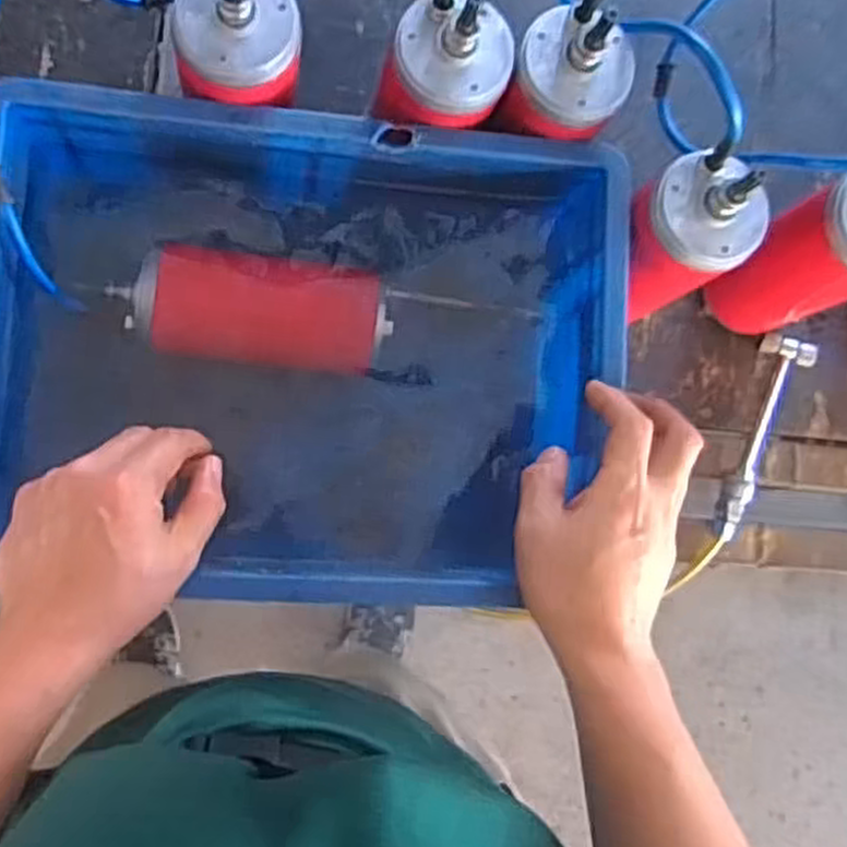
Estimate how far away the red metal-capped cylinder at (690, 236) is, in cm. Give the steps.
Edges: (629, 274), (768, 194)
True size ≈ 11.3 cm
Size in the image = √((768 - 629)² + (274 - 194)²) = 160 px
Focal length ≈ 830 px
Distance from the camera = focal length · true size / size in the image = 830 · 11.3 / 160 = 58.6 cm
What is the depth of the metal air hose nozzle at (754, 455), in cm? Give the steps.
Edges: (794, 338), (725, 541)
True size ≈ 17.5 cm
Size in the image = √((794 - 725)² + (541 - 338)²) = 214 px
Distance from the camera = focal length · true size / size in the image = 830 · 17.5 / 214 = 67.9 cm
